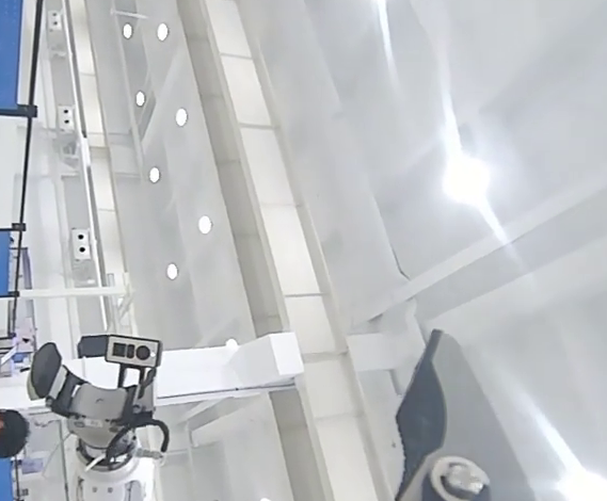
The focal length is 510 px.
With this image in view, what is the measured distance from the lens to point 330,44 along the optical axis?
5.015 m

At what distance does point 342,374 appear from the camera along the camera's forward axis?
4.860m

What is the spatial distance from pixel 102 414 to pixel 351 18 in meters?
4.888

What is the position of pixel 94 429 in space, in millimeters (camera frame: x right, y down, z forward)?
(-212, 186, 487)

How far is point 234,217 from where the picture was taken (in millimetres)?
5610

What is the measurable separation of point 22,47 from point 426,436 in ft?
9.946

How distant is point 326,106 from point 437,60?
1093 millimetres

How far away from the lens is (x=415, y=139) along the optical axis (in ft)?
14.447

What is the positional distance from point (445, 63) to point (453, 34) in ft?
0.645

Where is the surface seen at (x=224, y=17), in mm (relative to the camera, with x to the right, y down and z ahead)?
(-860, -2538, 5775)

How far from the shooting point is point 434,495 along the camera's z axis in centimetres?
8.5

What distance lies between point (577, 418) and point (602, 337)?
1.719 ft

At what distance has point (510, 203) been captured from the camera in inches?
152.55

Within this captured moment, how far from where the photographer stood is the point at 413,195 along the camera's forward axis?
4.413 m

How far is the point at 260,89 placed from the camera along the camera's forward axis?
567.1 cm

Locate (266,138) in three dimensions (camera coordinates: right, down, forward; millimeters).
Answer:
(-389, -1155, 5482)

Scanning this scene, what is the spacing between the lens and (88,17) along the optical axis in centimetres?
713.5
